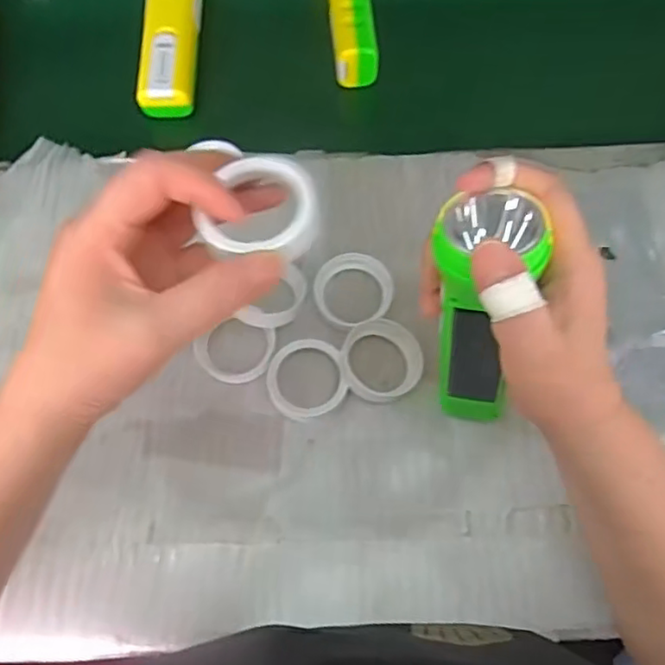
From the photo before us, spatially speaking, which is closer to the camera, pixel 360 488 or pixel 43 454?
pixel 43 454

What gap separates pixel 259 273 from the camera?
26.3 centimetres

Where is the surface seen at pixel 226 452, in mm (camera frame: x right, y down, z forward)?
(-68, 78, 404)

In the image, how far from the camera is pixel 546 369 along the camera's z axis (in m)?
0.28

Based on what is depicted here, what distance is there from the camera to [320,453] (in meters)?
0.40

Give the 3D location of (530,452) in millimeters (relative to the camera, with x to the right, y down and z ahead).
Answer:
(124, 75, 391)

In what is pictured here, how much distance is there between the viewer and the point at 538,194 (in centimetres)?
27.7

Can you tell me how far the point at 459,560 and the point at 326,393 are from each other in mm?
129

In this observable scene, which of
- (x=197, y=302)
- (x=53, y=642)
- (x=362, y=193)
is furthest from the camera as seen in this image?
(x=362, y=193)

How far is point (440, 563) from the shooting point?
0.37 m

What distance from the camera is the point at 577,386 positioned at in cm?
28.7

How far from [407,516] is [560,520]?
0.09 meters

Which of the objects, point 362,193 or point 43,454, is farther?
point 362,193

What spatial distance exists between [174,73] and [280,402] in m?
0.26

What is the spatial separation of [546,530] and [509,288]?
0.20m

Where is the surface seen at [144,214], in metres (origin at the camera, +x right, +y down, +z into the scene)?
(-0.077, -0.048, 0.257)

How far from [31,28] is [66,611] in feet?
1.57

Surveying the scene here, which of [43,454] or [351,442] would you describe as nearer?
[43,454]

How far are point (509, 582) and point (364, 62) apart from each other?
1.220 feet

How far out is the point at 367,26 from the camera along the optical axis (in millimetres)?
467

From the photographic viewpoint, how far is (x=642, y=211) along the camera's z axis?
0.45 meters

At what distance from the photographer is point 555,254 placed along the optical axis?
283 millimetres

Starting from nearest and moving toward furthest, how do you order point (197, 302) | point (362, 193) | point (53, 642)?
point (197, 302), point (53, 642), point (362, 193)
